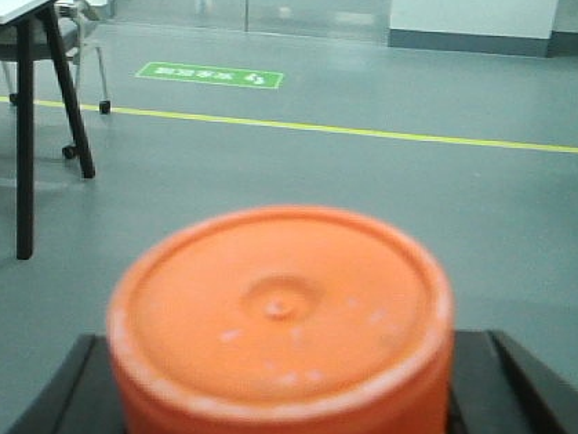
The estimated depth of the spot at (520, 234) from the camera is 2.3 m.
Depth-wise, of the spot at (233, 129) and the spot at (464, 279), the nearer is the spot at (464, 279).
Of the spot at (82, 331) and the spot at (512, 104), the one with the larger depth is the spot at (512, 104).
The scene depth at the spot at (388, 115) is 3.2 m.
A straight line from the spot at (388, 115) to the spot at (464, 279) would be 1.3 m long.
